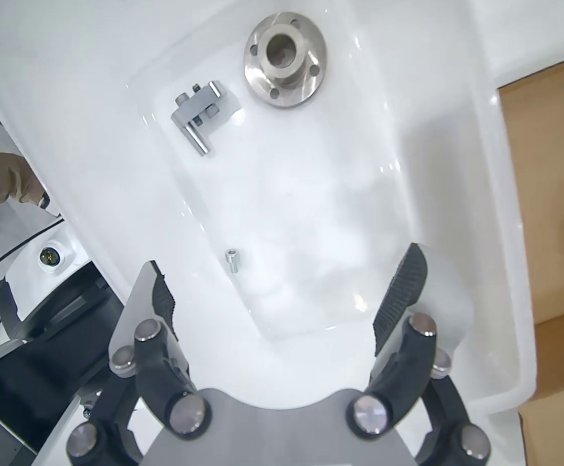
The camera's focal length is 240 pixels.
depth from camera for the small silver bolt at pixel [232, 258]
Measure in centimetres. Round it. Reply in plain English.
From the lens, the small silver bolt at pixel [232, 258] is about 23cm away.

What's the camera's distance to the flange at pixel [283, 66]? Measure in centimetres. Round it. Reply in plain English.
The depth of the flange at pixel [283, 66] is 17cm.

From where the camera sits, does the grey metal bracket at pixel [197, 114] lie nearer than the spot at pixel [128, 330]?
No.

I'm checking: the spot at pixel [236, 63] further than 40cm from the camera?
No.

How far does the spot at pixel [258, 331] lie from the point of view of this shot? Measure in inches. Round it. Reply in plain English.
The camera is separated from the spot at pixel [258, 331] by 10in.

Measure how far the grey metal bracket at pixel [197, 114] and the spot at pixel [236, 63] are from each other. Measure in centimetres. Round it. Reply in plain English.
Between the grey metal bracket at pixel [197, 114] and the spot at pixel [236, 63], the distance is 5cm.

